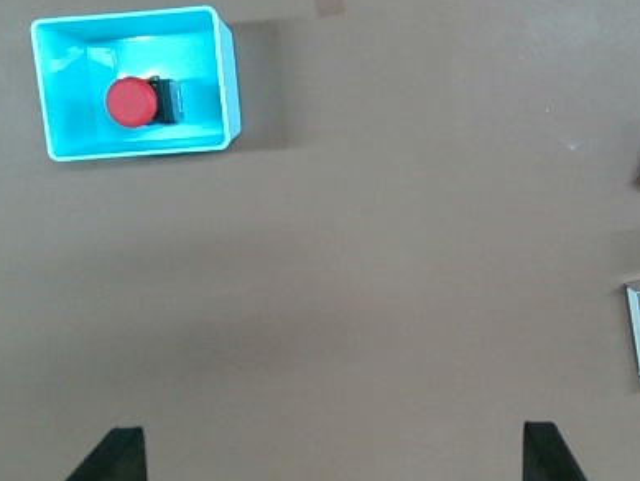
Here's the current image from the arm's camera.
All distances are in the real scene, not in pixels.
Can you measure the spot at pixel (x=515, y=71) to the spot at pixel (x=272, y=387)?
36.3 cm

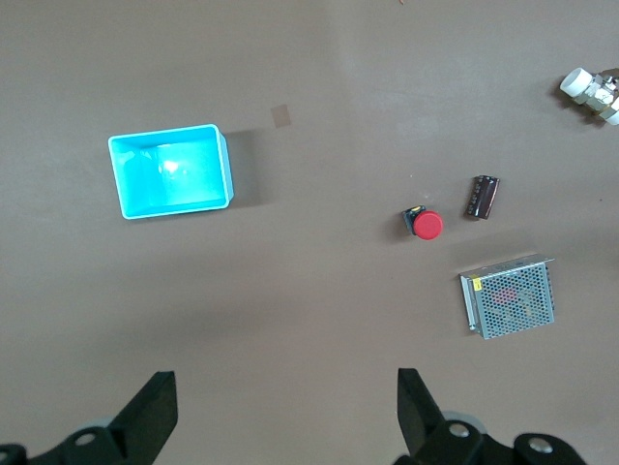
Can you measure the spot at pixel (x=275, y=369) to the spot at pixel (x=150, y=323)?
21.5 cm

